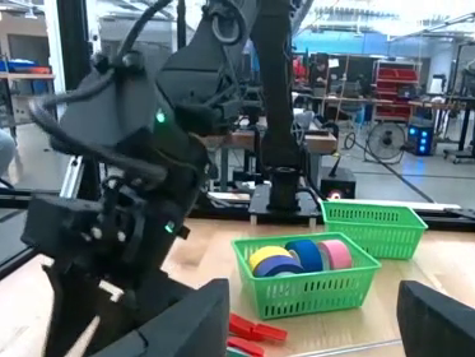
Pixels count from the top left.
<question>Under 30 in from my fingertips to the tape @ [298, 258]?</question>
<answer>yes</answer>
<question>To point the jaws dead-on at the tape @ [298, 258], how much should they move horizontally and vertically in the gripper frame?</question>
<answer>0.4 in right, 5.6 in down</answer>
